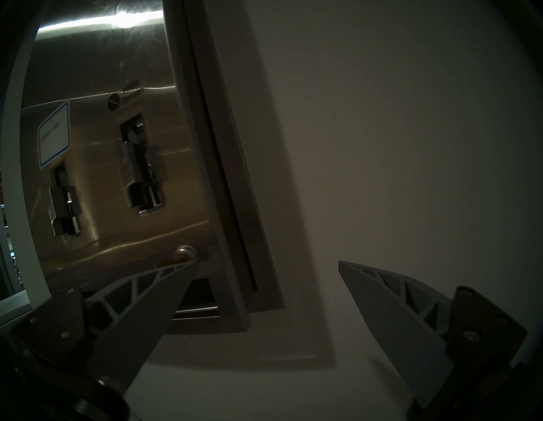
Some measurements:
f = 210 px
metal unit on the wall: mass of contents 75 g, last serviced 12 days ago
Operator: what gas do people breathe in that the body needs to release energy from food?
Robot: the body needs oxygen for that.
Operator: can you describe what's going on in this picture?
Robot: a shiny metal box or dispenser is mounted on a plain, pale wall, seen at a tilt in dim light. two grey gripper fingers reach in from the bottom left and right, and they don't seem to be holding anything.
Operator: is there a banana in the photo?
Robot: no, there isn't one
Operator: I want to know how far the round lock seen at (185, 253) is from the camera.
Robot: Somewhere near 16.5 cm.
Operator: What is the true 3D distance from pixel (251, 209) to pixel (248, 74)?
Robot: It comes to 13.9 cm.
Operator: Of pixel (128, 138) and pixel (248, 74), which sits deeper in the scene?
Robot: I think pixel (248, 74).
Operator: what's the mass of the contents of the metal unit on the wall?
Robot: the contents have a mass of 75 g.
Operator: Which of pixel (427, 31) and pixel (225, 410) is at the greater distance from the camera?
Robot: It's pixel (225, 410).
